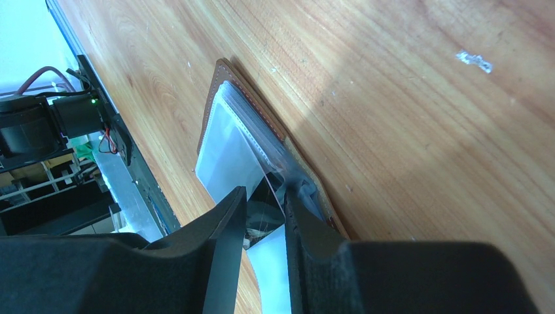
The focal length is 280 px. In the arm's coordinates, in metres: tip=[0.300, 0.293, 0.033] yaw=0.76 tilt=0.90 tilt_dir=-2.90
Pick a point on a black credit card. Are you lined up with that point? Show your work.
Black credit card: pixel (262, 197)
Going straight down, the gripper lands at: (263, 192)
Error right in the picture ≈ -0.001 m
Error up in the picture ≈ -0.004 m
Picture right, in the arm's axes = (cos(yaw), sin(yaw)) = (cos(0.76), sin(0.76)) = (0.725, 0.689)
Picture up, in the arm's axes = (-sin(yaw), cos(yaw)) = (-0.689, 0.725)
Move = error right * picture right + error up * picture up = -0.001 * (0.725, 0.689) + (-0.004) * (-0.689, 0.725) = (0.002, -0.004) m
New position = tip + move = (0.300, 0.293) + (0.002, -0.004) = (0.302, 0.289) m
Length of the move = sqrt(0.002^2 + (-0.004)^2) = 0.004 m
Lined up (within 0.02 m)? 0.004 < 0.02, so yes
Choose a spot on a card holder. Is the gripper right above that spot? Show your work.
Card holder: pixel (226, 143)
Going straight down, the gripper lands at: (263, 192)
Error right in the picture ≈ -0.032 m
Error up in the picture ≈ 0.018 m
Picture right, in the arm's axes = (cos(yaw), sin(yaw)) = (cos(0.76), sin(0.76)) = (0.725, 0.689)
Picture up, in the arm's axes = (-sin(yaw), cos(yaw)) = (-0.689, 0.725)
Move = error right * picture right + error up * picture up = -0.032 * (0.725, 0.689) + 0.018 * (-0.689, 0.725) = (-0.036, -0.009) m
New position = tip + move = (0.300, 0.293) + (-0.036, -0.009) = (0.264, 0.284) m
Length of the move = sqrt((-0.036)^2 + (-0.009)^2) = 0.037 m
Lined up (within 0.02 m)? 0.037 >= 0.02, so no
